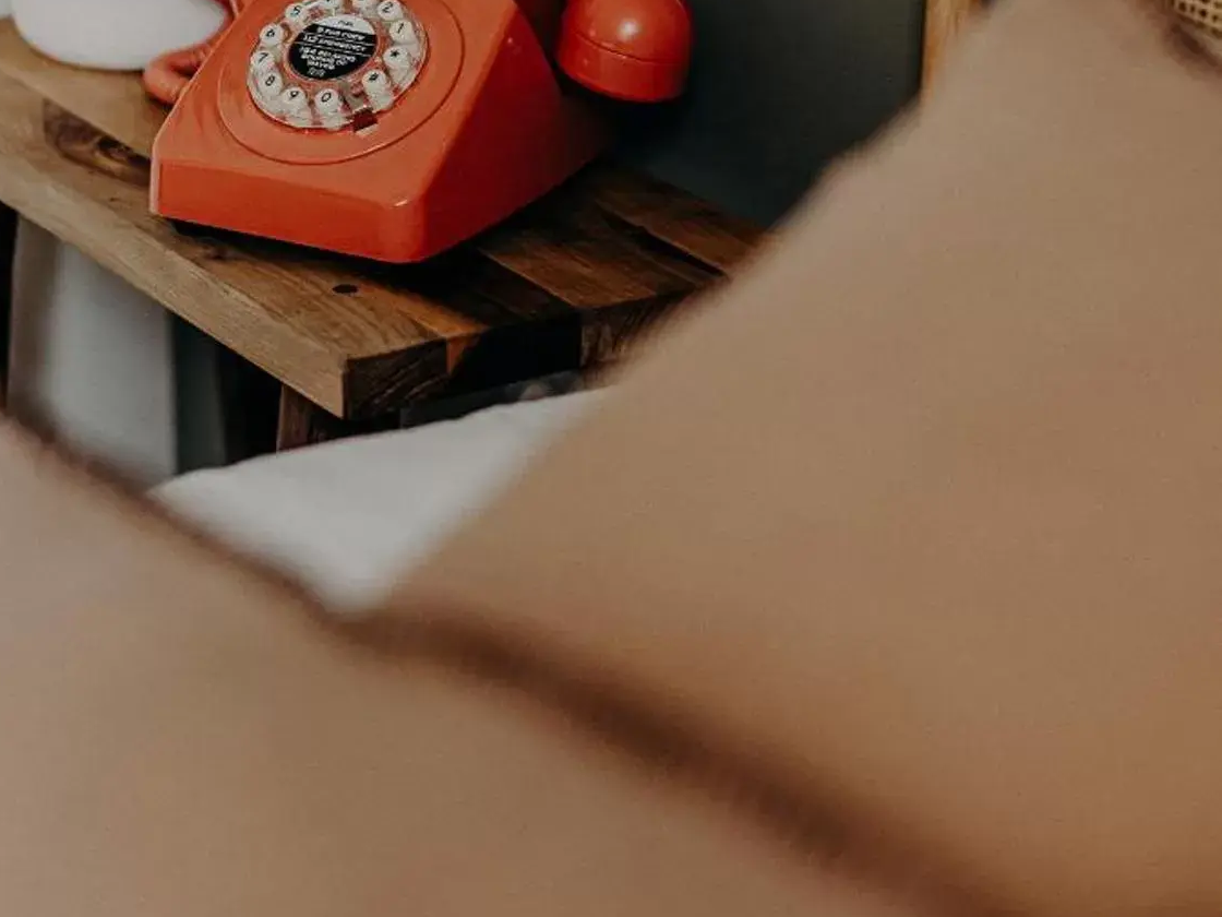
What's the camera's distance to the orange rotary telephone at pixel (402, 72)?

173.3 centimetres

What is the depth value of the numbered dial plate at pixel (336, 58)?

175.0 centimetres

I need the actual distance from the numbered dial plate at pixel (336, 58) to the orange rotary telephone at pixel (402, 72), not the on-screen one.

3.1 centimetres

